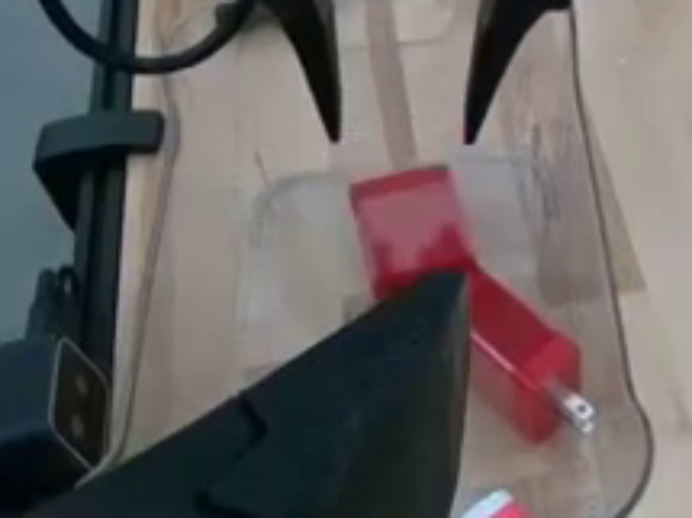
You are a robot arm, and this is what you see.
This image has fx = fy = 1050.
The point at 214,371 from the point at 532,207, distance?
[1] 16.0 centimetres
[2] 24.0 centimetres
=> [1]
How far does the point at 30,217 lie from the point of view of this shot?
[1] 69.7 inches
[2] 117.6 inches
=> [1]
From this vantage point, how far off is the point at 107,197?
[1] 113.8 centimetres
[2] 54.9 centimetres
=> [2]
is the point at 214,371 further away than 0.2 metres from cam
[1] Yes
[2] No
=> [1]
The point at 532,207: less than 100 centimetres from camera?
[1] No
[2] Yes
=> [2]
